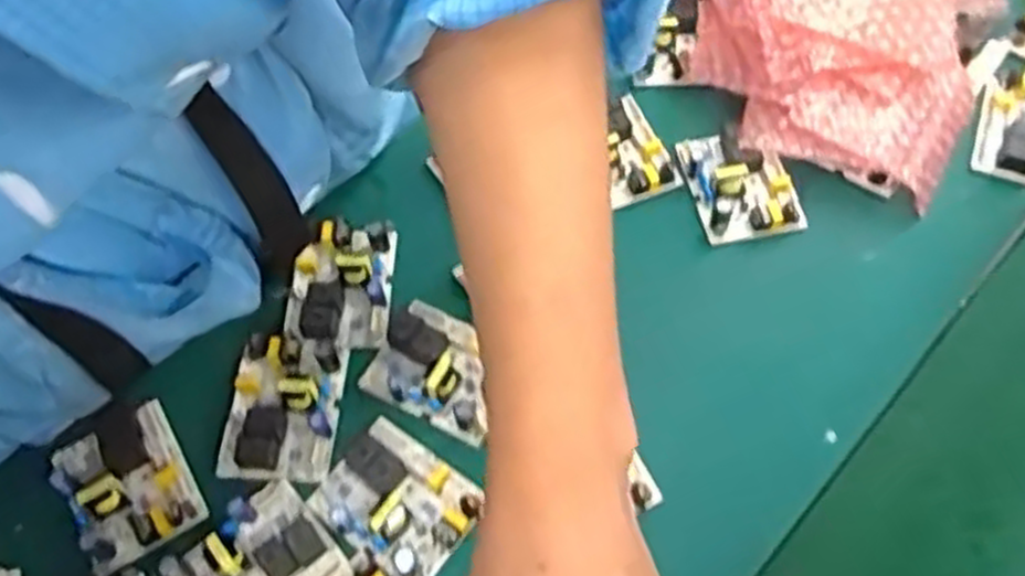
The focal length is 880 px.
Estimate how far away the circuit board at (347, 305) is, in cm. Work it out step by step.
Endpoints: (342, 218), (323, 371)
True size ≈ 9.2 cm
Size in the image = √((342 - 323)² + (371 - 218)²) = 154 px
Depth = focal length · true size / size in the image = 880 · 9.2 / 154 = 52.6 cm
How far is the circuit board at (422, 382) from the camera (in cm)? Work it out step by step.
Endpoints: (359, 378), (485, 441)
True size ≈ 8.0 cm
Size in the image = √((485 - 359)² + (441 - 378)²) = 141 px
Depth = focal length · true size / size in the image = 880 · 8.0 / 141 = 49.9 cm
